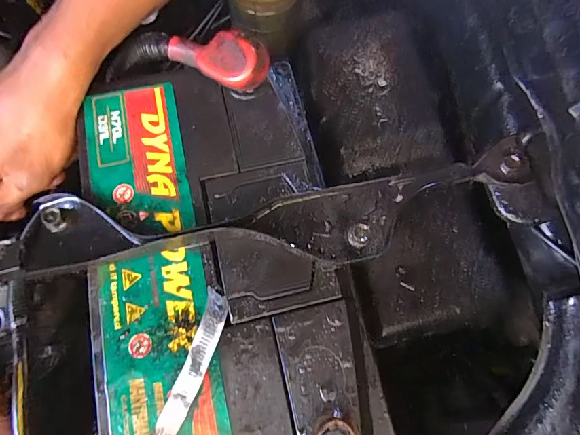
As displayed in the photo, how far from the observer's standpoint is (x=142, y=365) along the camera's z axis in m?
0.230

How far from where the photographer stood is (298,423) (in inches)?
8.77

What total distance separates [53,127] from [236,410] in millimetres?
228

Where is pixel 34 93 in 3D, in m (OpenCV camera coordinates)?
(-0.173, -0.084, 0.260)

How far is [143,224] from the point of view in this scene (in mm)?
257

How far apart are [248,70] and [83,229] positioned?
0.505ft

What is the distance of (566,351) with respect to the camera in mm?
240

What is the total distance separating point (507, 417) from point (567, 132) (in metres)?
0.192

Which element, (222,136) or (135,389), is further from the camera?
(222,136)

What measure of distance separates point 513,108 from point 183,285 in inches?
10.96

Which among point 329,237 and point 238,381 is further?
point 329,237

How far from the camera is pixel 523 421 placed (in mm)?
238

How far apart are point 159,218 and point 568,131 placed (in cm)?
28.4

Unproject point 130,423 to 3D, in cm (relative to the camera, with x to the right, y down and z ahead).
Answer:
(-9.2, 11.8, 22.0)

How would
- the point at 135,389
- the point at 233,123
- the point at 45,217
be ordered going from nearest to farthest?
1. the point at 135,389
2. the point at 45,217
3. the point at 233,123

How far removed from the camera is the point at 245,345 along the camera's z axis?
0.235 m

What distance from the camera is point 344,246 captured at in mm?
259

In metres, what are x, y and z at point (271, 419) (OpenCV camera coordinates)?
(-0.011, 0.117, 0.223)

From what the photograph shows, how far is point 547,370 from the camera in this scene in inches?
9.58

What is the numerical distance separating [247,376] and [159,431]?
57 millimetres

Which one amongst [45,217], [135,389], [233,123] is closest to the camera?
[135,389]

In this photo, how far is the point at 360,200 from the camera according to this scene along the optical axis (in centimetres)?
27.4
